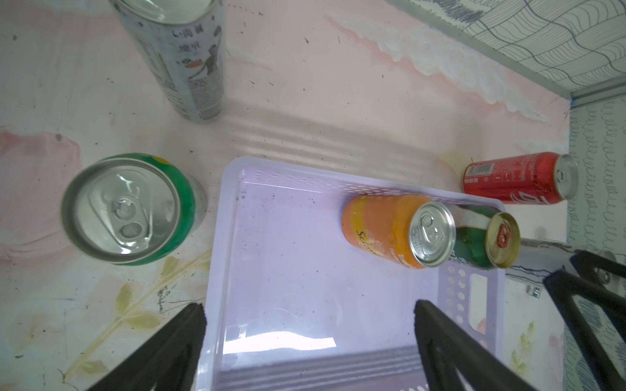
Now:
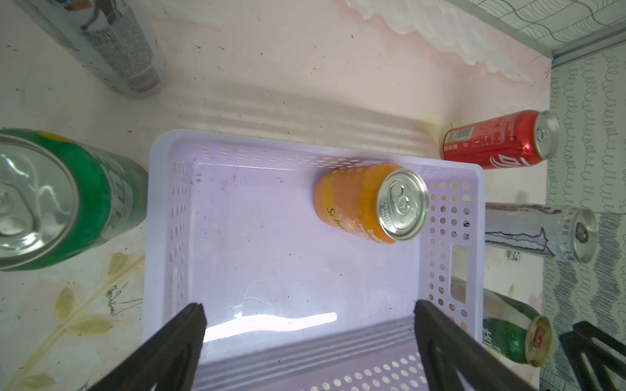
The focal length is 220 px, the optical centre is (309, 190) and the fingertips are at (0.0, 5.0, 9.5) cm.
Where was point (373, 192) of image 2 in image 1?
[406, 221]
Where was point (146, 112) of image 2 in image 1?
[206, 136]
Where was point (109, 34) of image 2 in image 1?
[204, 81]
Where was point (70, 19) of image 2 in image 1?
[184, 72]
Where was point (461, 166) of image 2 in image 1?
[484, 201]
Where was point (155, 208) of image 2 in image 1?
[222, 221]
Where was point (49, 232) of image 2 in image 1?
[156, 237]
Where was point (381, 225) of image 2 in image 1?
[412, 252]
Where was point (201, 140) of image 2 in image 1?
[262, 166]
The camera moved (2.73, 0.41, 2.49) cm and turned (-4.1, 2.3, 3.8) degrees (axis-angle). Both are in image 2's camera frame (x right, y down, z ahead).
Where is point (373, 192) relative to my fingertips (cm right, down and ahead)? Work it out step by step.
In image 1: (406, 221)
Lens distortion: small
Without the rotation = (406, 221) rotated by (4.1, -2.3, -3.8) degrees = (396, 199)
Parallax in x = 396 - 373 = 23 px
Pixels from centre = 396 - 309 = 87 px
Depth = (focal length * move right - pixels from centre * move ahead) / parallax = (220 * 2.73 - 87 * 2.49) / 23 = (600.6 - 216.63) / 23 = 383.97 / 23 = 16.7 cm
Right of the camera = (x - centre x) * depth / focal length = (373 - 309) * 16.7 / 220 = 4.9 cm
Down from the camera = (y - centre y) * depth / focal length = (192 - 190) * 16.7 / 220 = 0.2 cm
From the fingertips = (right, down, depth) - fingertips = (4.9, 0.2, 16.7) - (0.0, 5.0, 9.5) = (4.9, -4.8, 7.2) cm
Would closing now pinch that exact spot? no
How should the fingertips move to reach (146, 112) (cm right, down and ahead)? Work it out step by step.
In image 1: (206, 136)
Lens distortion: small
Without the rotation = (206, 136) rotated by (4.1, -2.3, -3.8) degrees = (189, 125)
Parallax in x = 189 - 146 = 43 px
Pixels from centre = 189 - 309 = -120 px
Depth = (focal length * move right - pixels from centre * move ahead) / parallax = (220 * 2.73 - (-120) * 2.49) / 43 = (600.6 - (-298.8)) / 43 = 899.4 / 43 = 20.9 cm
Right of the camera: about -15.5 cm
Down from the camera: about -6.9 cm
From the fingertips = (right, down, depth) - fingertips = (-15.5, -6.9, 20.9) - (0.0, 5.0, 9.5) = (-15.5, -11.9, 11.4) cm
Would closing now pinch that exact spot? no
